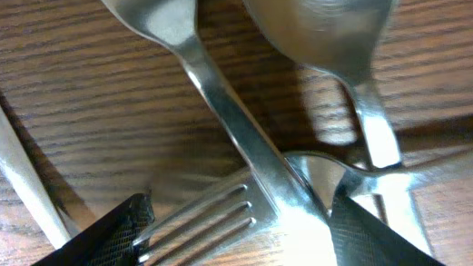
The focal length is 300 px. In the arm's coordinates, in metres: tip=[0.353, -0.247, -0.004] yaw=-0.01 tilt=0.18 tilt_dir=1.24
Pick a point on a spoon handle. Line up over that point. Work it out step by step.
Spoon handle: at (399, 205)
Where the gripper would land: (237, 207)
Offset right in the picture ≈ 0.057 m
Offset up in the picture ≈ -0.003 m
Picture right, in the arm's axes = (cos(yaw), sin(yaw)) = (cos(-0.01), sin(-0.01)) = (1.000, -0.010)
Picture up, in the arm's axes = (-sin(yaw), cos(yaw)) = (0.010, 1.000)
Move = offset right × picture right + offset up × picture up = 0.057 × (1.000, -0.010) + (-0.003) × (0.010, 1.000) = (0.057, -0.004) m
Goal = tip + move = (0.353, -0.247) + (0.057, -0.004) = (0.410, -0.251) m
Distance to move = √(0.057² + (-0.004)²) = 0.057 m
Already lined up (within 0.02 m)? 0.057 ≥ 0.02, so no
